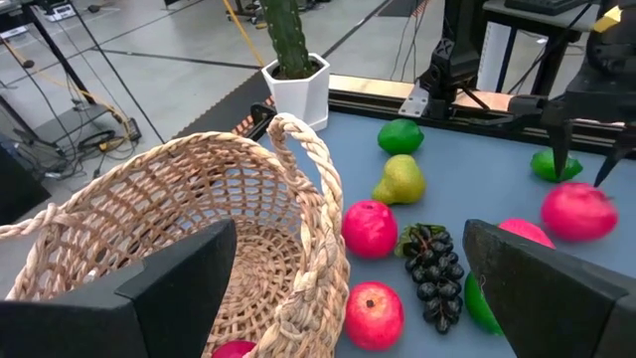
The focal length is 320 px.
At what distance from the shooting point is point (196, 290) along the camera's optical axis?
80 millimetres

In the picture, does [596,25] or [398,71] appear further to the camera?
[398,71]

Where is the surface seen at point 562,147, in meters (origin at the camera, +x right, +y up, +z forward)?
(0.302, 0.043, 0.397)

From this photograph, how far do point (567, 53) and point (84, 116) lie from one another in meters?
4.086

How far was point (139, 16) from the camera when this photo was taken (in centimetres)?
502.2

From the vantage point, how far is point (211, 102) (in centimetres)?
277.1

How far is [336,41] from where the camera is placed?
3.444 meters

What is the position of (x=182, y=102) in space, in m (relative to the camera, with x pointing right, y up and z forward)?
(-1.225, 0.701, 2.837)

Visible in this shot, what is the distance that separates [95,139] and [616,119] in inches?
121.39

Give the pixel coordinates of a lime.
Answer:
(548, 163)

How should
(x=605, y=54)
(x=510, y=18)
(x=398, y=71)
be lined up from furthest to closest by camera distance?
(x=398, y=71) > (x=510, y=18) > (x=605, y=54)

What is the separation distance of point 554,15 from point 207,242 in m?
1.254

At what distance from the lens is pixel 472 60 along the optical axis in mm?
599

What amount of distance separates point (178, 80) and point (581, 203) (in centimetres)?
346.8

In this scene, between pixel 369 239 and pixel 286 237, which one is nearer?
pixel 369 239

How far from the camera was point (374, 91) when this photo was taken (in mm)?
840

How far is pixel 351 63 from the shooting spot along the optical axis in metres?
3.001

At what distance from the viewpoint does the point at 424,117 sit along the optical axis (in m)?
0.700
